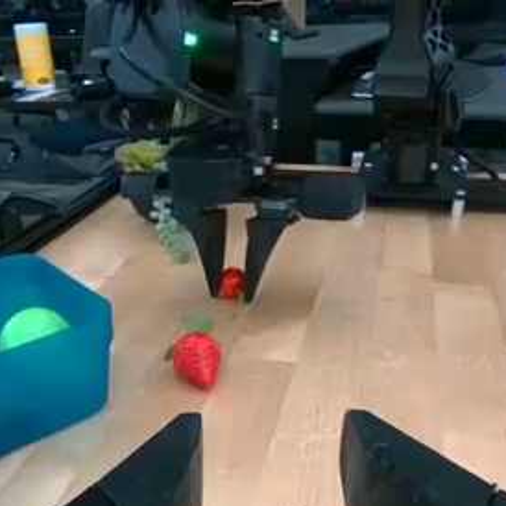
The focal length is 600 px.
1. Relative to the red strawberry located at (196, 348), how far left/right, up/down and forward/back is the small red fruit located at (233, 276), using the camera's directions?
right by 0.028 m, up by 0.057 m, forward by 0.110 m
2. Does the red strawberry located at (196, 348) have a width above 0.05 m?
no
